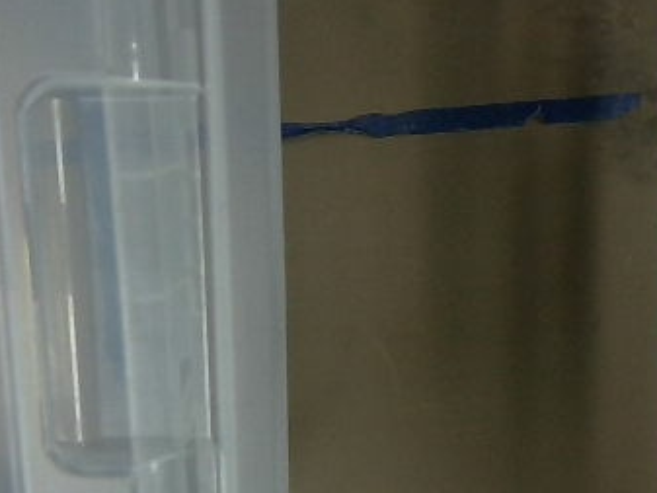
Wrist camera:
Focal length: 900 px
The estimated depth of the spot at 390,119 from the camera is 37 cm.
The spot at 544,4 sits 35 cm from the camera.
Out of the spot at 246,269 and the spot at 568,113, closest to the camera is the spot at 246,269.
Measured from the camera, the spot at 240,53 is 18 cm away.
